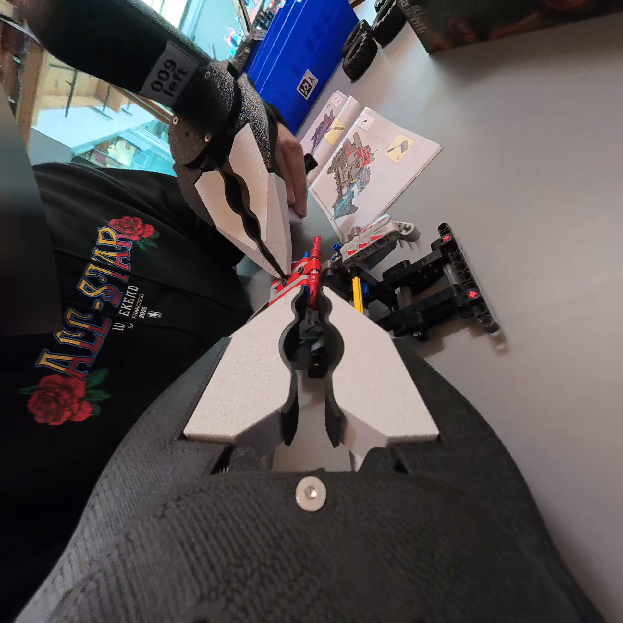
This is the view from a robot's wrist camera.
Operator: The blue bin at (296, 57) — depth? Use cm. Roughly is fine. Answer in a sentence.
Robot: It's roughly 51 centimetres from the lens.
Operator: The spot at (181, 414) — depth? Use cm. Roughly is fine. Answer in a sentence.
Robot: It's roughly 7 centimetres from the lens.
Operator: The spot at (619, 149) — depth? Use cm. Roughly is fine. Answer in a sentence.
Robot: It's roughly 14 centimetres from the lens.
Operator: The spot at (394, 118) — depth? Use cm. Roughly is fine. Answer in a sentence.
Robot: It's roughly 31 centimetres from the lens.
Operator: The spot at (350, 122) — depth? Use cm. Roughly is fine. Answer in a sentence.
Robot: It's roughly 37 centimetres from the lens.
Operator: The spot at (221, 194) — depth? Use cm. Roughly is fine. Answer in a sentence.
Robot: It's roughly 19 centimetres from the lens.
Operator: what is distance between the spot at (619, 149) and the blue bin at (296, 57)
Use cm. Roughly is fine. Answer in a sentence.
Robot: The distance is about 59 centimetres.
